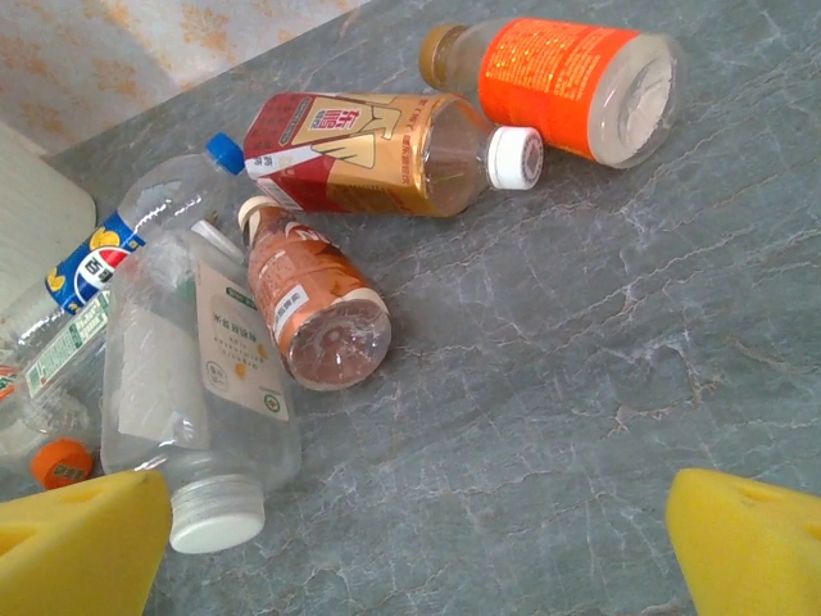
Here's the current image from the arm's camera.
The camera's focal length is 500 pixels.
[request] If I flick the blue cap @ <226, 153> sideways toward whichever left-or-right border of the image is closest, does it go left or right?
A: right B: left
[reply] B
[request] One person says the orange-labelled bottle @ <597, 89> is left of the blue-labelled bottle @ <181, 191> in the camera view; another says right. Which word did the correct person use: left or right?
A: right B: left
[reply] A
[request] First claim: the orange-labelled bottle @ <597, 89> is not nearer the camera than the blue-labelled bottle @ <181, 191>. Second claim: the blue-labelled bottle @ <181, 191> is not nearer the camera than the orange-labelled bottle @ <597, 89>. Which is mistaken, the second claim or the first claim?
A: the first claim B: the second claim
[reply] A
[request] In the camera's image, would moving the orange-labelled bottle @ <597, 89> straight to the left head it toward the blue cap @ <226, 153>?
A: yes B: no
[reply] A
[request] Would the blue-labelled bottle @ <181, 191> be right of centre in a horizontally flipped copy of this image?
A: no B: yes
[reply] B
